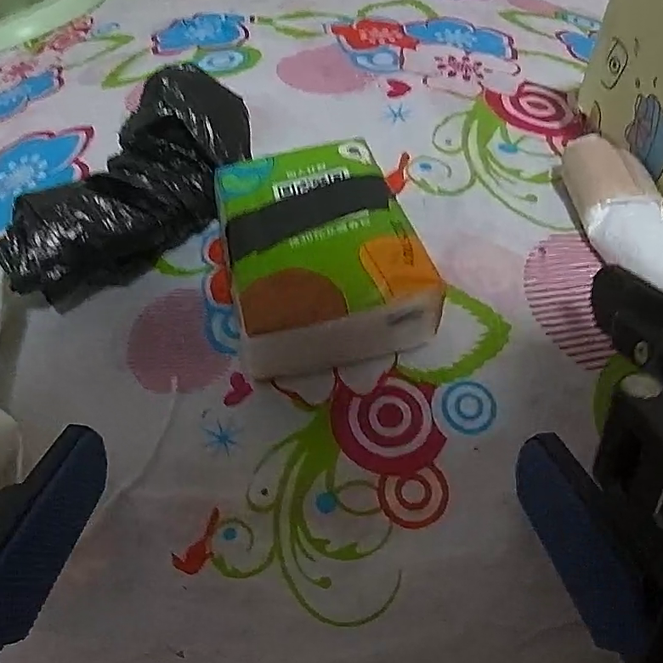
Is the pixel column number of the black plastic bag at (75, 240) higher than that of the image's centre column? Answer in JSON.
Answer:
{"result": "no"}
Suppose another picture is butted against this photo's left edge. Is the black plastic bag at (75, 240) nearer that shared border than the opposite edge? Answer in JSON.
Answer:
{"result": "yes"}
